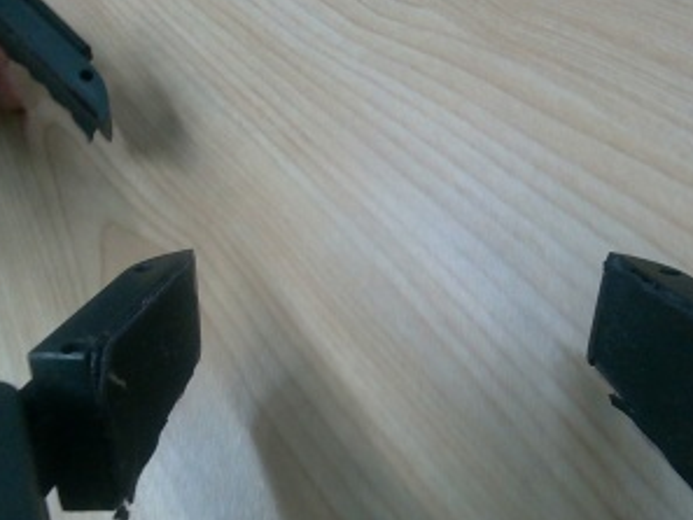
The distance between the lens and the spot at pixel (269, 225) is 5.5 inches.
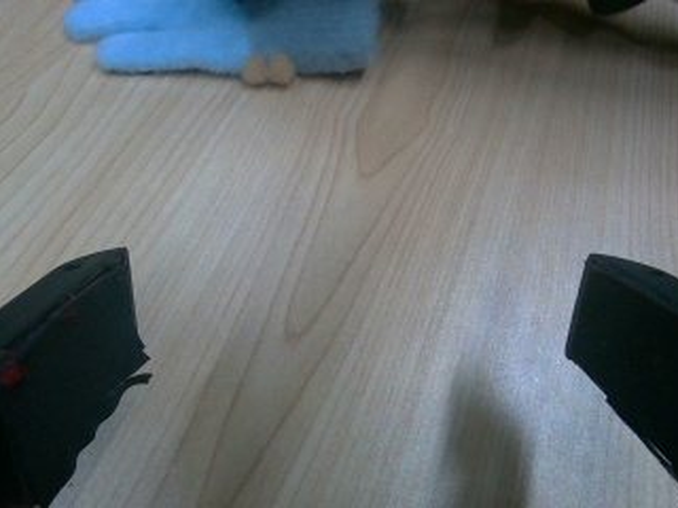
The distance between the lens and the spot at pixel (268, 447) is 4.2 inches.
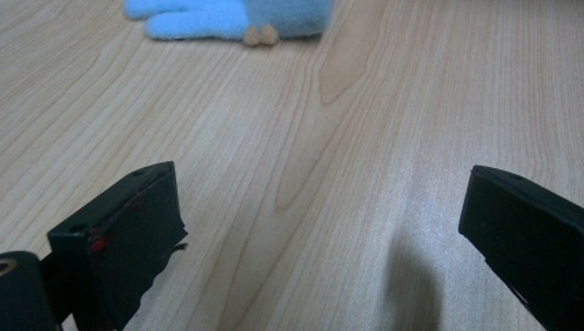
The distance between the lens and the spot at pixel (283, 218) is 4.6 inches.
